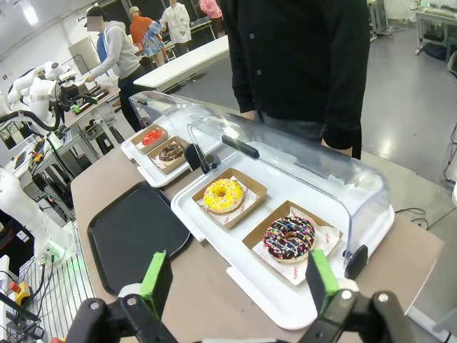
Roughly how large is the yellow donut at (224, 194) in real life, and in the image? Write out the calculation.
Physical size: about 9.3 cm
Edge pixels: (203, 196), (243, 196)
Size in pixels = 243 - 203 = 40 px
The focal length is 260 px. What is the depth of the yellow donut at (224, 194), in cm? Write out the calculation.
Depth = focal length * physical size / size in pixels = 260 * 9.3 / 40 = 60.5 cm
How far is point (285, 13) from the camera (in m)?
0.442
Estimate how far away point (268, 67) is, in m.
0.558
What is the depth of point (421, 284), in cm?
31.5
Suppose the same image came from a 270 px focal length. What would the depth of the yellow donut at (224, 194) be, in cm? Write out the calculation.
Depth = focal length * physical size / size in pixels = 270 * 9.3 / 40 = 62.8 cm
